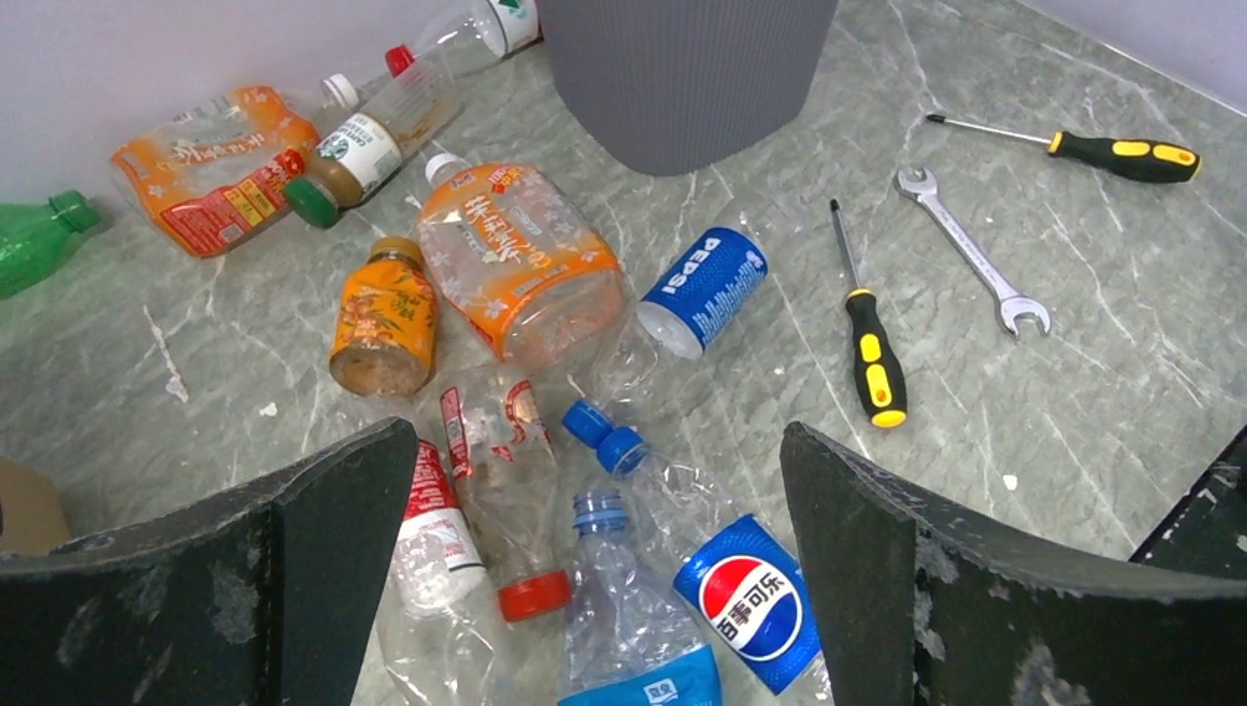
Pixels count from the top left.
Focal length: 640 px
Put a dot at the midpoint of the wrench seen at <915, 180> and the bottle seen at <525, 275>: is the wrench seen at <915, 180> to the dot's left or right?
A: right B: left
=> A
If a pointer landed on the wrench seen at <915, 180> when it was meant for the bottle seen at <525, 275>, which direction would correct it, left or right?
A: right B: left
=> B
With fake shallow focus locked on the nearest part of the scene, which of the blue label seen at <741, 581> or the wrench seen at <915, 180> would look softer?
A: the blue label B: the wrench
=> B
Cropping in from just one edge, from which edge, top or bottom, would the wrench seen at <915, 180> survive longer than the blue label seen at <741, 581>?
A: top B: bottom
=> B
